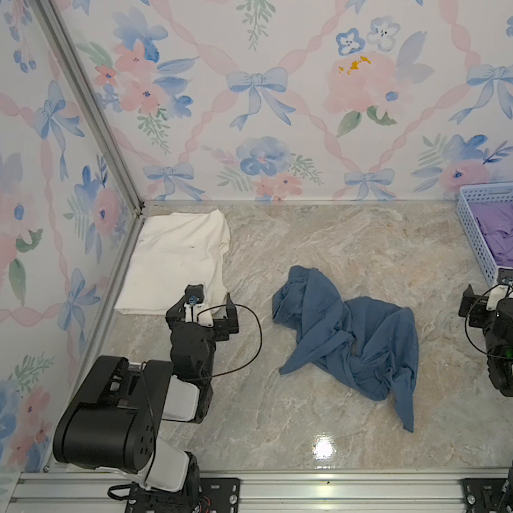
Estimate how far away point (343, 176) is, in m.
1.200
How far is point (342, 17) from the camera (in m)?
0.874
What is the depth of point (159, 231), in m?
1.154
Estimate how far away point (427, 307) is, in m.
1.018
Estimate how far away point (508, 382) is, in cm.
70.7
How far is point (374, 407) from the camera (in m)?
0.865
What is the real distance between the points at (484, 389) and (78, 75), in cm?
111.9
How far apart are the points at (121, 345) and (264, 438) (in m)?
0.393
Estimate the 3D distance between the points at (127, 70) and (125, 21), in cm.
11.0
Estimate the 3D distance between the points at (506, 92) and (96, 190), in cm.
104.2
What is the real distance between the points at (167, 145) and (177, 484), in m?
0.816
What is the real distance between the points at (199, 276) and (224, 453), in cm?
41.5
